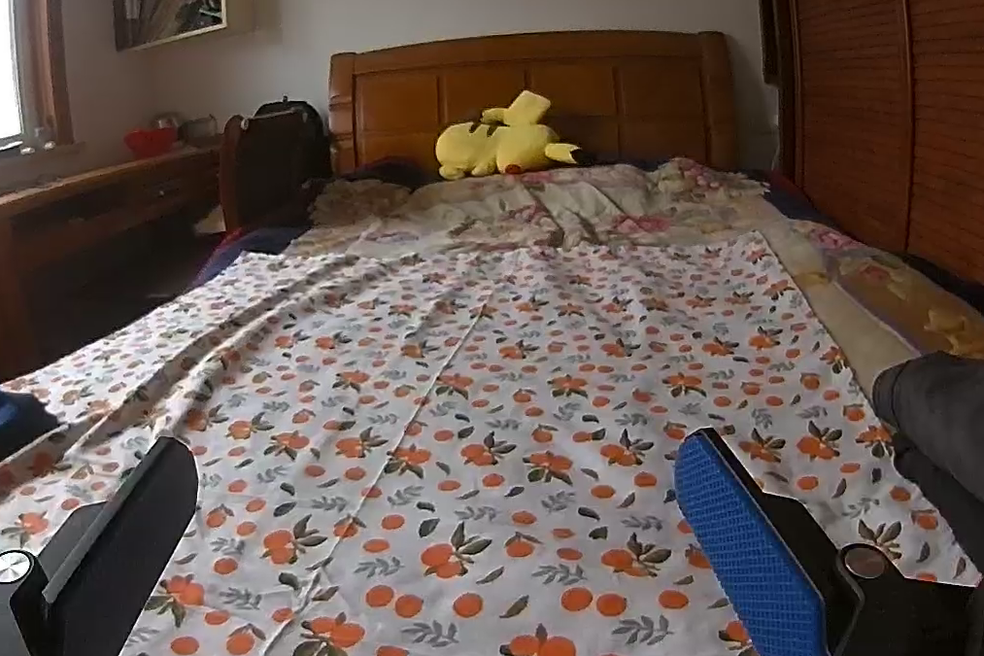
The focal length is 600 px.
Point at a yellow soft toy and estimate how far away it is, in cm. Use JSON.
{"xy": [511, 142], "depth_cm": 192.2}
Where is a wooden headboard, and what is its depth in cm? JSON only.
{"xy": [629, 93], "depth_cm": 199.3}
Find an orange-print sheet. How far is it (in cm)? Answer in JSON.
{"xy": [440, 629], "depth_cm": 34.8}
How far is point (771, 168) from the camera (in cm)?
196.8
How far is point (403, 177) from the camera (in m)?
2.035
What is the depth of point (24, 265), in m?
1.305
